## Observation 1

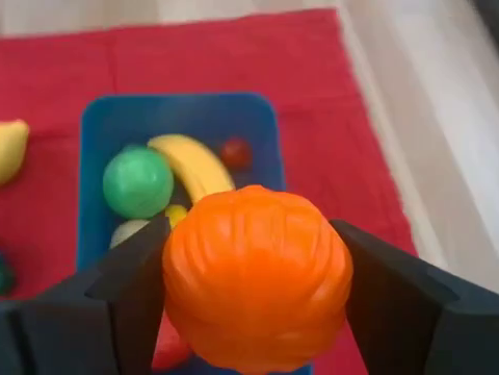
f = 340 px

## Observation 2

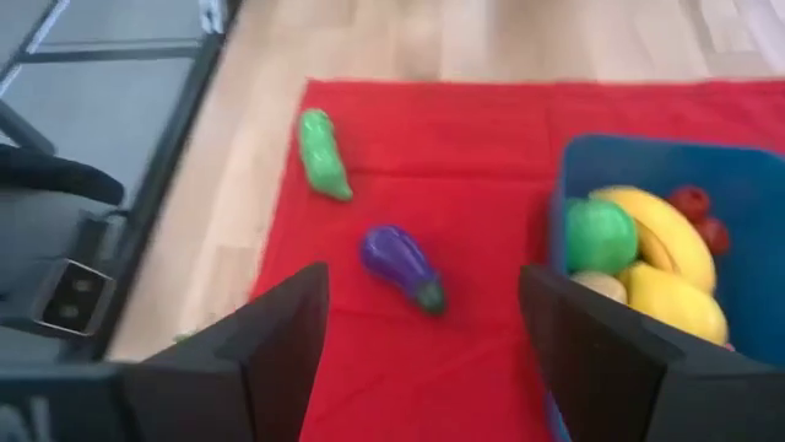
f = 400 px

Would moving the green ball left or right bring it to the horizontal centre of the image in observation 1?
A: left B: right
B
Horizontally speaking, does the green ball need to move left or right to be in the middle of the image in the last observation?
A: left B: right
A
